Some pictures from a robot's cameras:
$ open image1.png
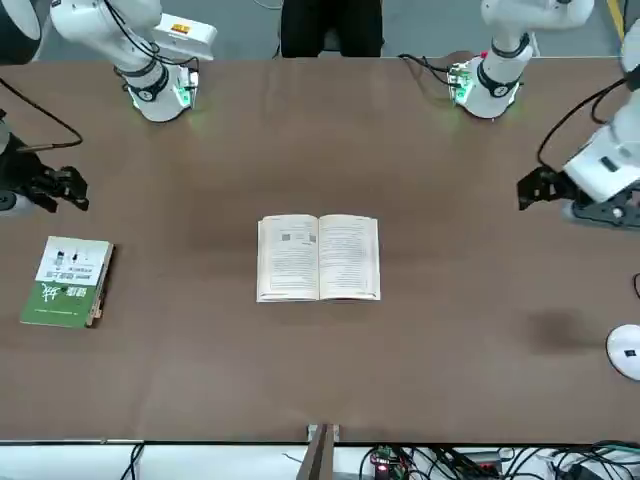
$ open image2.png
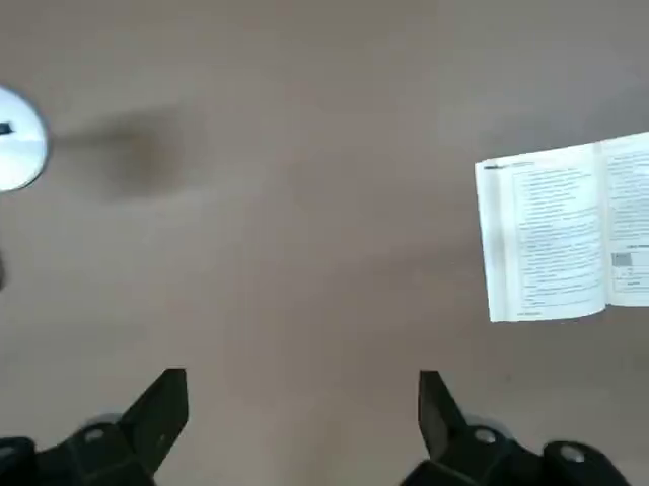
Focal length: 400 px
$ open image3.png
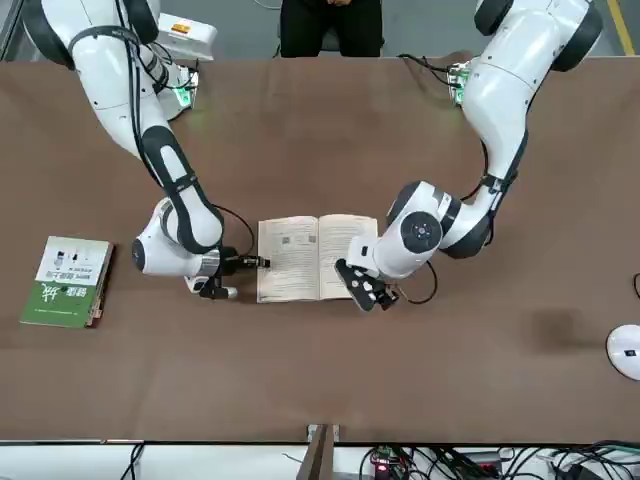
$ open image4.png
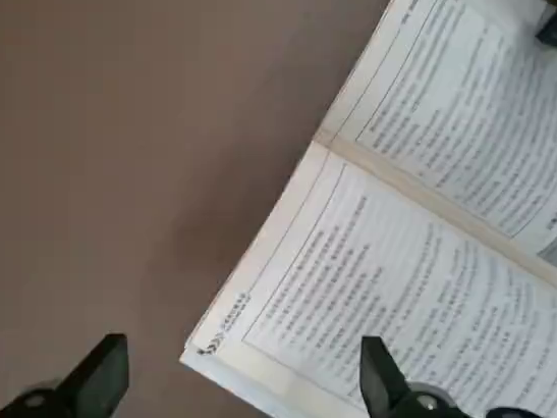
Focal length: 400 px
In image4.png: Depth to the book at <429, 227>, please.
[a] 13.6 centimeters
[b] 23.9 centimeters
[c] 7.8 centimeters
b
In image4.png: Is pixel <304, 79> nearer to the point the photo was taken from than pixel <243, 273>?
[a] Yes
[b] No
b
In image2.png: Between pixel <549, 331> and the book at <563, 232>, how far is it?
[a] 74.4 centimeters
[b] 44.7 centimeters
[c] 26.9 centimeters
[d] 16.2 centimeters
d
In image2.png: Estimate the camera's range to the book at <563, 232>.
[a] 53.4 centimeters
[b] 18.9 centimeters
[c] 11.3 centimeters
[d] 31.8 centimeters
a
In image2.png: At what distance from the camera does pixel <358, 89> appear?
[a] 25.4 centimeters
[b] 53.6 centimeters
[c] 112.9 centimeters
b
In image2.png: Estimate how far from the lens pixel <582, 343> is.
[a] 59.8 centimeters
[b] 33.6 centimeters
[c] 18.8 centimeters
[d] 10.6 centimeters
a
